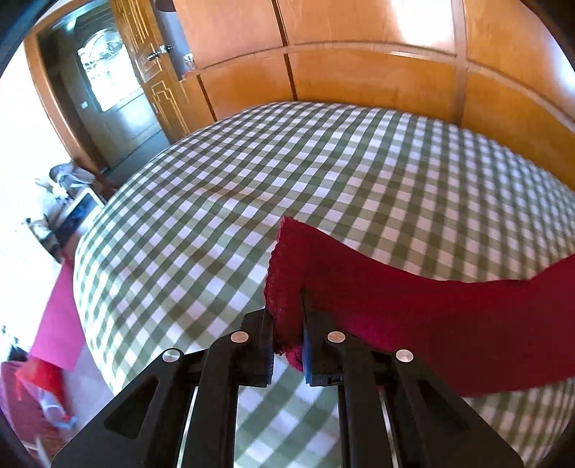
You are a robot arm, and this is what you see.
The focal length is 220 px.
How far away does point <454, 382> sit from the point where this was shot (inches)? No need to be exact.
4 in
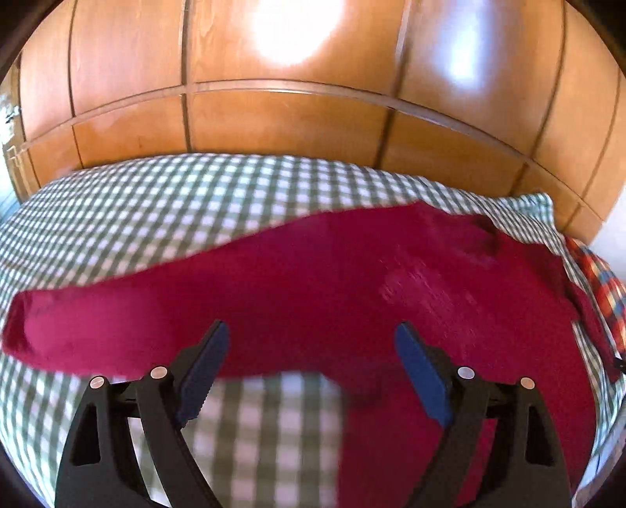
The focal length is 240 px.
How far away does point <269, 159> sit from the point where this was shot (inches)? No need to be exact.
16 in
